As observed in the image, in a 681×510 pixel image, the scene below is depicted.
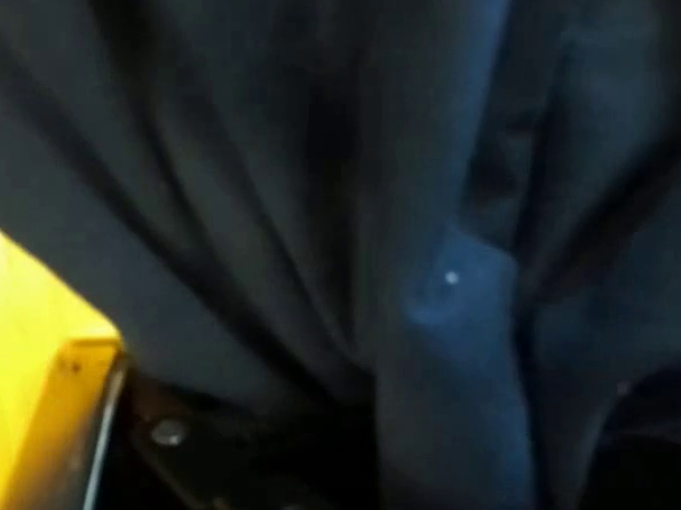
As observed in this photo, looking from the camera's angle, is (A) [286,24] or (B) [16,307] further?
(B) [16,307]

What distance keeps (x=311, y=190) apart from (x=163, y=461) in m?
0.040

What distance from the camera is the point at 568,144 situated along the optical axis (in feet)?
0.344

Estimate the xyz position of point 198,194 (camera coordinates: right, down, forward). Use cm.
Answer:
(-1.8, -0.8, 10.8)

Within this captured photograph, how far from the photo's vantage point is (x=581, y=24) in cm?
10.3

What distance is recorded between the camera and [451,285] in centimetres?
10.1

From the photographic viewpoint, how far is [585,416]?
0.102 meters

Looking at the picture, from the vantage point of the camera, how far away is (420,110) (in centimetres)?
9.9

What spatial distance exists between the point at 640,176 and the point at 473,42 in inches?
1.06

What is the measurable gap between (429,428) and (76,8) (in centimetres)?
6.7

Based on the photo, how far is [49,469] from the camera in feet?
0.335

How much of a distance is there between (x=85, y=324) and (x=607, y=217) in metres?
0.077

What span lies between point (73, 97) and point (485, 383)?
0.205ft

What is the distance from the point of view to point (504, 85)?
0.338 feet

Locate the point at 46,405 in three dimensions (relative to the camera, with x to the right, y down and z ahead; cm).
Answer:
(-4.1, 2.1, 11.4)

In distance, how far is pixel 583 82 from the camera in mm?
104

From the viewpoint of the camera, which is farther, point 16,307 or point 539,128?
point 16,307

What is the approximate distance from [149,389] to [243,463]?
18 mm

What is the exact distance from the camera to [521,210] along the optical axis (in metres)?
0.106

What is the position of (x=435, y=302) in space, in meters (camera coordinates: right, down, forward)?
(0.011, 0.006, 0.100)
